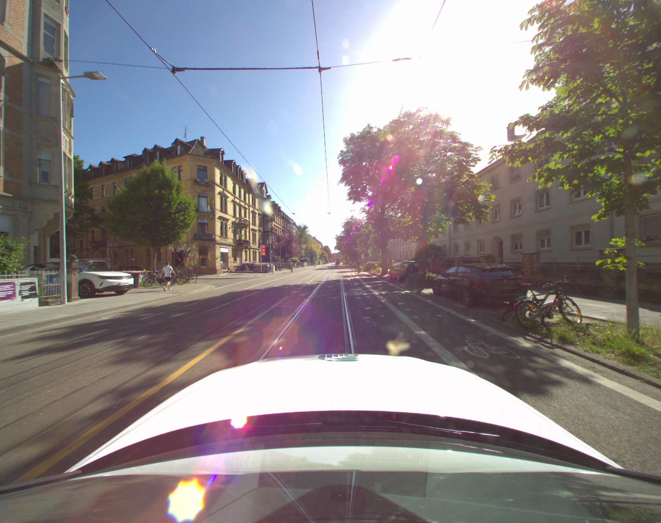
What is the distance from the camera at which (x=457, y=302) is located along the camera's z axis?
361 inches

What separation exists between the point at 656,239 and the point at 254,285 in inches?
846

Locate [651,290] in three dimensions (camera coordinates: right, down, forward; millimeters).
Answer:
(9153, 880, 7156)

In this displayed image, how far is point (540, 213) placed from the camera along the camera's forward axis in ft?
60.6

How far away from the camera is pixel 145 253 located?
3606 centimetres

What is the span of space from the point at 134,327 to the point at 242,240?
37060 mm

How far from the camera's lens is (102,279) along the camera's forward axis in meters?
11.5

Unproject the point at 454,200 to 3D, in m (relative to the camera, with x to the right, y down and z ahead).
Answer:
(6.82, -3.33, 14.15)

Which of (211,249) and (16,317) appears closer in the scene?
(16,317)

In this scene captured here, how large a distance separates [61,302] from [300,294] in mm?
9187

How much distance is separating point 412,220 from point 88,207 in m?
42.1

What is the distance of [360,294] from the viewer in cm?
1142

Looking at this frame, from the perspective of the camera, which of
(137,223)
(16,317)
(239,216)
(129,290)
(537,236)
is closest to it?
(16,317)

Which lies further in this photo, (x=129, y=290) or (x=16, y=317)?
(x=129, y=290)

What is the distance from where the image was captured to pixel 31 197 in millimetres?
13579

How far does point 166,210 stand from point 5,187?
280 inches

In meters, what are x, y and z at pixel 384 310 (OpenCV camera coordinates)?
(1.50, 1.52, 7.51)

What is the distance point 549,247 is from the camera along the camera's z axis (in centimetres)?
1806

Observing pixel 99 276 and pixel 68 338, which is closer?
pixel 68 338

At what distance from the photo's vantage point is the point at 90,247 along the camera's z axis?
129ft

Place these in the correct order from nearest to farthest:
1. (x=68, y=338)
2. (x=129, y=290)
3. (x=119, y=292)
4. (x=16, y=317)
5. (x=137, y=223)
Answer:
(x=68, y=338) < (x=16, y=317) < (x=119, y=292) < (x=129, y=290) < (x=137, y=223)

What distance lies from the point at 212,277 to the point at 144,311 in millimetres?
22811

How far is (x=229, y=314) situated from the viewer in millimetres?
7266
